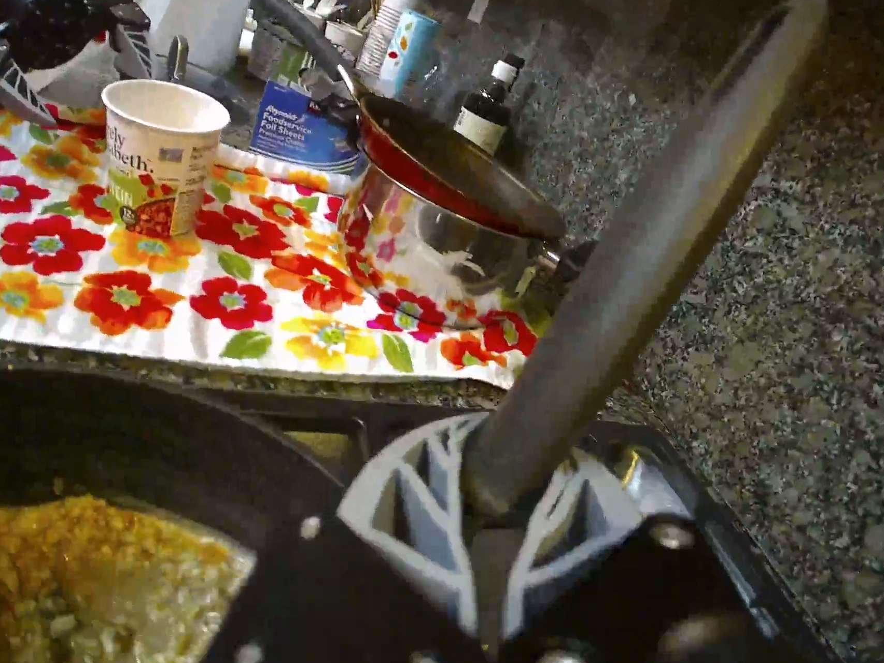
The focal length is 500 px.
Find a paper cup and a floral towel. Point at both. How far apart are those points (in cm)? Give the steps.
Paper cup: at (163, 154), depth ~ 32.1 cm
Floral towel: at (6, 248), depth ~ 27.3 cm
Difference in the image plane ~ 10.8 cm
Depth difference = 32.1 - 27.3 = 4.8 cm
Straight-line distance = sqrt(difference in the image plane**2 + depth difference**2) = sqrt(10.8**2 + 4.8**2) = 11.8 cm
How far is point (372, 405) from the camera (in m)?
0.279
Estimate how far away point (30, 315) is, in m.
0.244
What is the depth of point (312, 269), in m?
0.418
